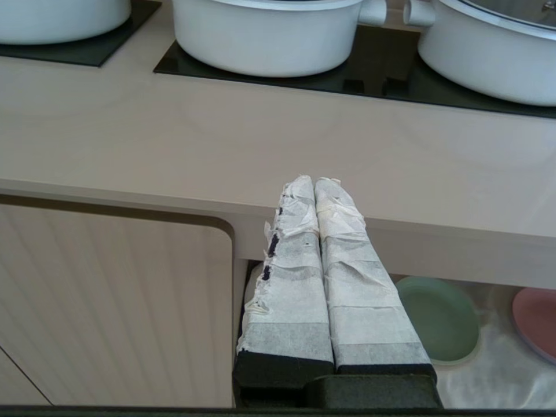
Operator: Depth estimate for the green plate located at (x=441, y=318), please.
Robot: 789mm
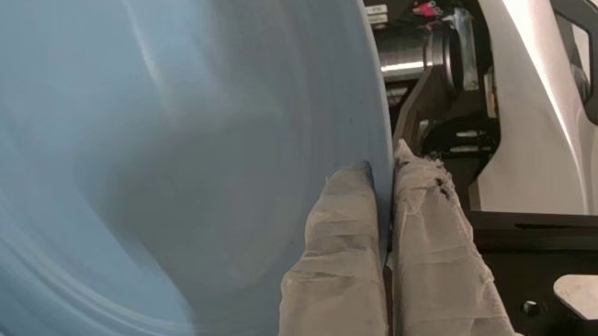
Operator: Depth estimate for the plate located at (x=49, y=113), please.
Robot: 226mm
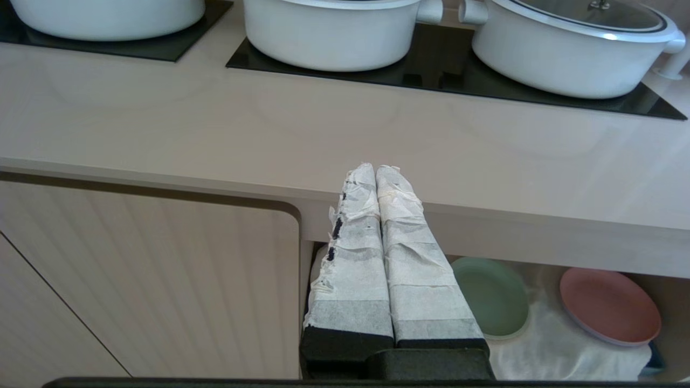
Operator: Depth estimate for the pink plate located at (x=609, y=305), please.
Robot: 797mm
